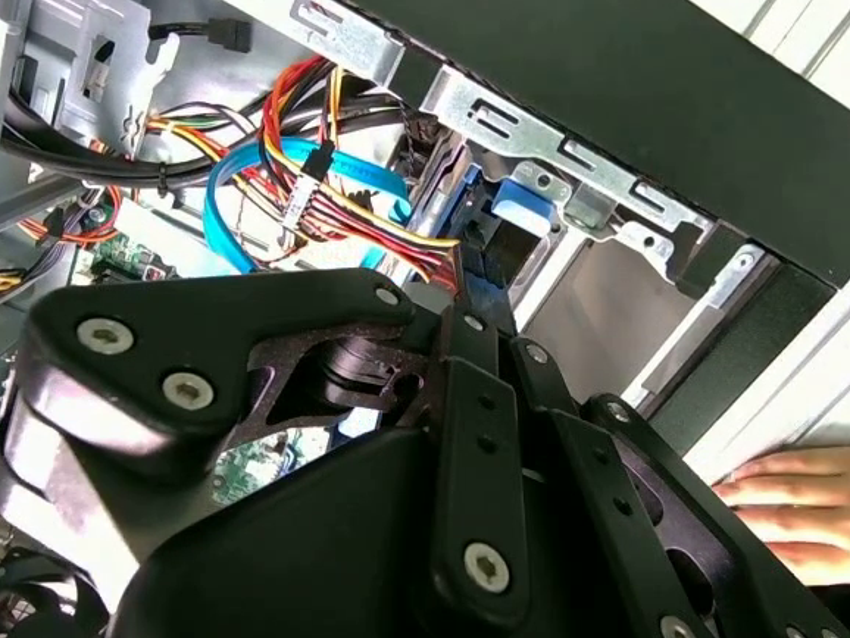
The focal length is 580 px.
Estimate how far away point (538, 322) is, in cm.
33.8
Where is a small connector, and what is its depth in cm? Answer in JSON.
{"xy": [231, 33], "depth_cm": 28.1}
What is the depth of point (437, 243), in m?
0.167
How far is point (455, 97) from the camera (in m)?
0.140
